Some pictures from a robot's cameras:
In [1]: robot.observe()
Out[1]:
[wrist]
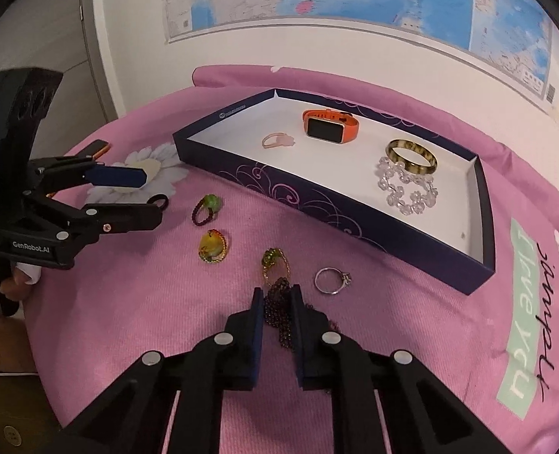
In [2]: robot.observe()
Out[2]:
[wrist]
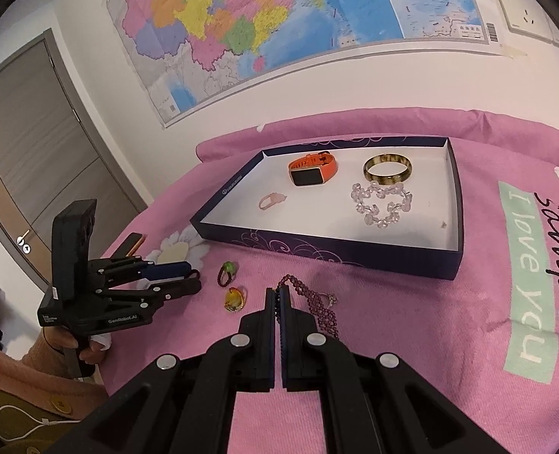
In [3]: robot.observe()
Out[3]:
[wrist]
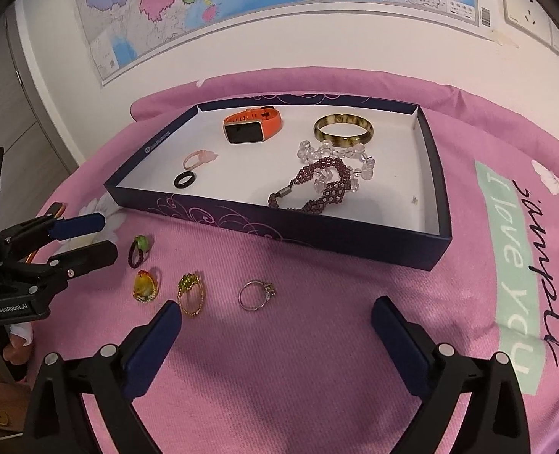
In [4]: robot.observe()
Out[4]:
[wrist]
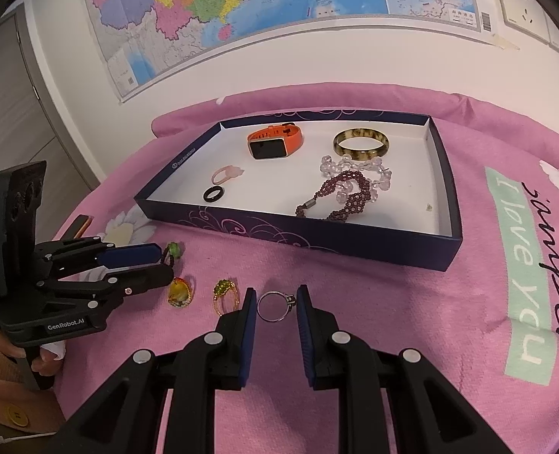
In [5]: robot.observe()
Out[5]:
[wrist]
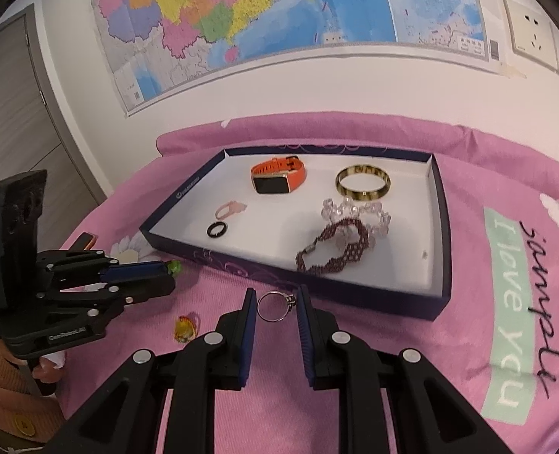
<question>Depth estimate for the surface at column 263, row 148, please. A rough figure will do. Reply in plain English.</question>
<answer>I'd estimate 32 centimeters.</answer>
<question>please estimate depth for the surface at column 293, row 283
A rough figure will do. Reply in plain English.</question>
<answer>Close to 16 centimeters.</answer>
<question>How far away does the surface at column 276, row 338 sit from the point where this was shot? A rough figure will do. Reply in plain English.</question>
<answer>Looks like 15 centimeters.</answer>
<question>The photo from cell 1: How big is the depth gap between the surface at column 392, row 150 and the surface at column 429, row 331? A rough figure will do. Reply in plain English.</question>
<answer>About 11 centimeters further away.</answer>
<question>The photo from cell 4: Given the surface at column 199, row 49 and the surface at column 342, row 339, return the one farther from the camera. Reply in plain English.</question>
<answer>The surface at column 199, row 49.</answer>
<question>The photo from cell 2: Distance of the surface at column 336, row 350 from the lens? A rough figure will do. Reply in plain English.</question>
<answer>Around 7 centimeters.</answer>
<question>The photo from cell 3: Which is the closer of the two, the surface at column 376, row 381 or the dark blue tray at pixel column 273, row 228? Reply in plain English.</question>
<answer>The surface at column 376, row 381, I think.</answer>
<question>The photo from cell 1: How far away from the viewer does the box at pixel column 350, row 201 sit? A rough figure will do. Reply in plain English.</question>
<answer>Looks like 14 centimeters.</answer>
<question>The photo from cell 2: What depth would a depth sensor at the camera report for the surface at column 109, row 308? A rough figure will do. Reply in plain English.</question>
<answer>Depth: 15 centimeters.</answer>
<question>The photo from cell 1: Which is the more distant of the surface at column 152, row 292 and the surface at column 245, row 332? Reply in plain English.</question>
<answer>The surface at column 152, row 292 is further.</answer>
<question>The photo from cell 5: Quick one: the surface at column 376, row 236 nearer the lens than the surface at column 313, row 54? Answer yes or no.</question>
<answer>Yes.</answer>
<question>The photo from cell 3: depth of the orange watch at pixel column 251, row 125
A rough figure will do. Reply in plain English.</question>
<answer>Roughly 22 centimeters.</answer>
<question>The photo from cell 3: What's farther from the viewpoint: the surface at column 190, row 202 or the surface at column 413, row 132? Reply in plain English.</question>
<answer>It's the surface at column 413, row 132.</answer>
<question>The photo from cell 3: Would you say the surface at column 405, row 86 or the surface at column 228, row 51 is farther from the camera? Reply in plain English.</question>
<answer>The surface at column 228, row 51.</answer>
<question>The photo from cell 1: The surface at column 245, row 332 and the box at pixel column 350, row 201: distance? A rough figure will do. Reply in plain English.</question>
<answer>Looks like 10 centimeters.</answer>
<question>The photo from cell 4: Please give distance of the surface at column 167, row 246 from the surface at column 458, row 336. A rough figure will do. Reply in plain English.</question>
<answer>22 centimeters or so.</answer>
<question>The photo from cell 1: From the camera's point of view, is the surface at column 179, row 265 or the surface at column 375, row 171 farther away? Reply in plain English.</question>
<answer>The surface at column 375, row 171 is further.</answer>
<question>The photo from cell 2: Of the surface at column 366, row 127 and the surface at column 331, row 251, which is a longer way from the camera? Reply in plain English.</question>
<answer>Farther: the surface at column 366, row 127</answer>
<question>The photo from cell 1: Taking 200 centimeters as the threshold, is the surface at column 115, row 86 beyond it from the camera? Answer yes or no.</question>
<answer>No.</answer>
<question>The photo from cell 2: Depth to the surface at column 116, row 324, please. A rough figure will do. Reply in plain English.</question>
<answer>15 centimeters from the camera.</answer>
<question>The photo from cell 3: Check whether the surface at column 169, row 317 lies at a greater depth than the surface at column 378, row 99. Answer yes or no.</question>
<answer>No.</answer>
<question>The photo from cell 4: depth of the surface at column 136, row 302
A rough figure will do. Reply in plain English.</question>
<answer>It's about 16 centimeters away.</answer>
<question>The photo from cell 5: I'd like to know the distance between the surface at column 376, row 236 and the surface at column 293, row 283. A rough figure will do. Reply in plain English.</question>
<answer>It's about 8 centimeters.</answer>
